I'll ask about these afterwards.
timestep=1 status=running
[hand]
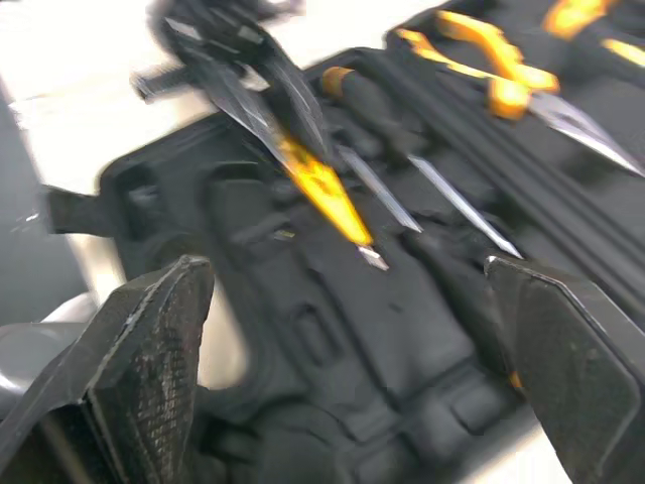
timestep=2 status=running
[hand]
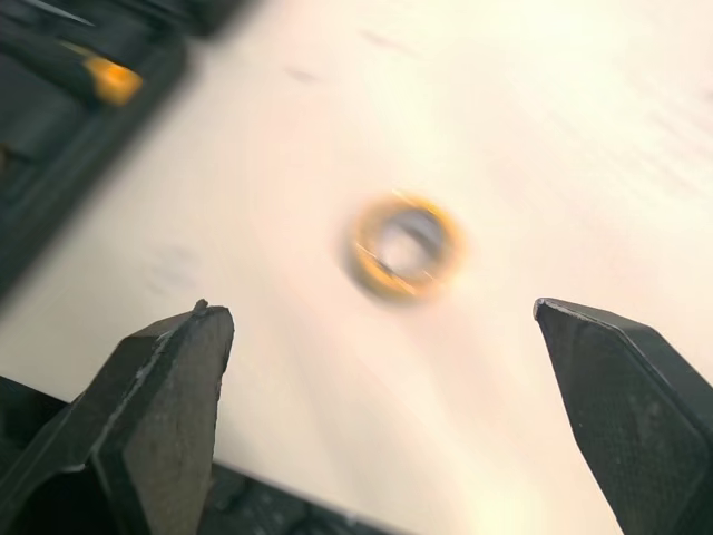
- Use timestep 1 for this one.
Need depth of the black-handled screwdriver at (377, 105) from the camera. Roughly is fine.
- ~234 mm
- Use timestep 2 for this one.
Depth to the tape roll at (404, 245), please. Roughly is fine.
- ~211 mm
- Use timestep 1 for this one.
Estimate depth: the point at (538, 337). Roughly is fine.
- ~76 mm
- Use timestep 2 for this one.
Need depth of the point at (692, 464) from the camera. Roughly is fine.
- ~56 mm
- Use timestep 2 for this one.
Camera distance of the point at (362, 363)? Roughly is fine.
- ~192 mm
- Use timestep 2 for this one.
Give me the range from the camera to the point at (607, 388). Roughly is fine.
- ~73 mm
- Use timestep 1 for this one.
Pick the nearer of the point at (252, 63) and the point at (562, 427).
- the point at (562, 427)
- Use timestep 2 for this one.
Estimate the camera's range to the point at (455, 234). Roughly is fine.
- ~212 mm
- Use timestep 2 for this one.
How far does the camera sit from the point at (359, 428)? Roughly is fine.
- ~182 mm
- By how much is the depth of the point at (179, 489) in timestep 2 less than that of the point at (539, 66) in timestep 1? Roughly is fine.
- 175 mm
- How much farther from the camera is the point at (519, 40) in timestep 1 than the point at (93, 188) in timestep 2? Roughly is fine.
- 35 mm
